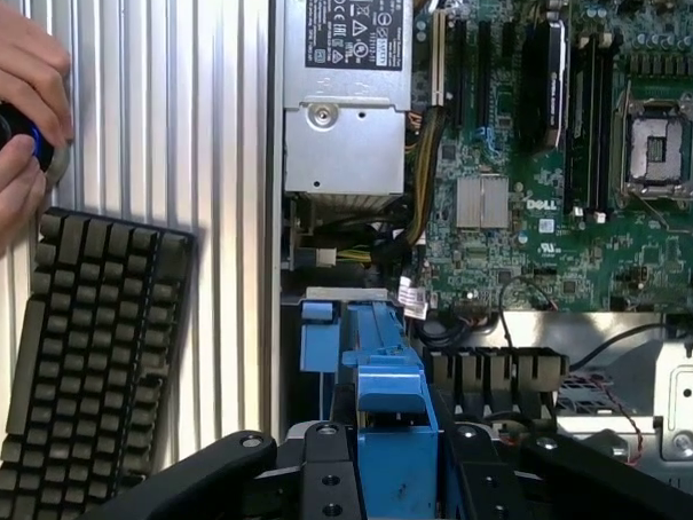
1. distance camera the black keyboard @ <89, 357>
37.3 cm
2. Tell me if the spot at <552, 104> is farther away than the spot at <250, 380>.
no
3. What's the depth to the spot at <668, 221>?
39.3 cm
